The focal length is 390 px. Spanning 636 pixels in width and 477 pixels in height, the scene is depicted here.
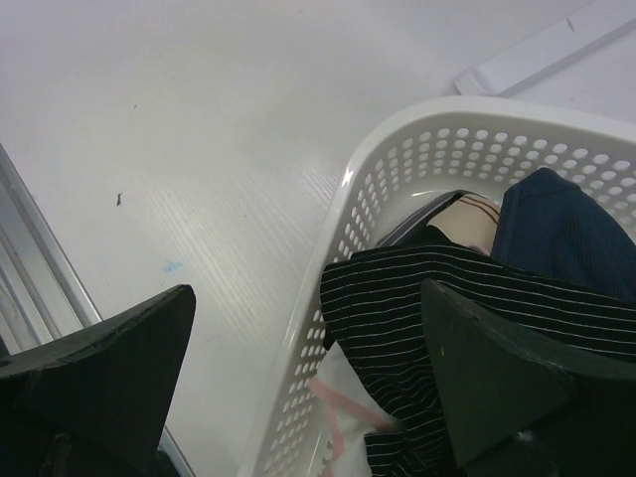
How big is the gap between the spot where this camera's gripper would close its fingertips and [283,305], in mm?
176

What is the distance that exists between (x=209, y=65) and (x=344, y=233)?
238 mm

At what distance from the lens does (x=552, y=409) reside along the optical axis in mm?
65

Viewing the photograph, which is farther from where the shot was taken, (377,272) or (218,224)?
(218,224)

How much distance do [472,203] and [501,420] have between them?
181mm

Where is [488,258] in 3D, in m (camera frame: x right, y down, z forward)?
(0.081, 0.008, 0.188)

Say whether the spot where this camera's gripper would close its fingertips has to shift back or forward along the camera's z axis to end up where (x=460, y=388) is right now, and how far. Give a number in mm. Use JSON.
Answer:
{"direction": "back", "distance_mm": 42}

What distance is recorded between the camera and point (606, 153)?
0.745 feet

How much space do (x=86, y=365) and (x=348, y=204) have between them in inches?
7.08

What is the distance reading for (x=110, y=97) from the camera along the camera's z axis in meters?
0.385

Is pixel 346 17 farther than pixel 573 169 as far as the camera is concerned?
Yes

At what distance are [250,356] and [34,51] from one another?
1.298 ft

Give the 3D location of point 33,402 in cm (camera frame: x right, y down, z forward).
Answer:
(-4.9, 2.8, 6.6)

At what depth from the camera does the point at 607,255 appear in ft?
0.730

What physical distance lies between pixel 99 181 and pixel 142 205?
54mm

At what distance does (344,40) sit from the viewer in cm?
35.2

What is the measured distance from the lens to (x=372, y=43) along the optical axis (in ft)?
1.139

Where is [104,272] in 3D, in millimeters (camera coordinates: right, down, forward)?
(-194, 28, 352)

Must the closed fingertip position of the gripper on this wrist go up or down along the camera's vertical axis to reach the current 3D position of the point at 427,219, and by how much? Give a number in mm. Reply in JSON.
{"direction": "up", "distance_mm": 35}

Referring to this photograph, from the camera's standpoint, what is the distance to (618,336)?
175 millimetres

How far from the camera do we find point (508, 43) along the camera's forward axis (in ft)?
1.070

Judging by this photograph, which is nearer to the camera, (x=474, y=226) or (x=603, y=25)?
(x=474, y=226)

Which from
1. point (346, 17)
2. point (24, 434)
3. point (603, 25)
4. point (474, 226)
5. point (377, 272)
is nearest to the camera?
point (24, 434)

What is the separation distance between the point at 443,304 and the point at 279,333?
215 mm

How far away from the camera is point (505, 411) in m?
0.081

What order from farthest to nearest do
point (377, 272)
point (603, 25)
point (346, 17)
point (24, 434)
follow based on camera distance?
point (346, 17)
point (603, 25)
point (377, 272)
point (24, 434)

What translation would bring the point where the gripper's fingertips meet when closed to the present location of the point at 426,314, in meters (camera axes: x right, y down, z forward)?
(0.043, 0.007, -0.008)
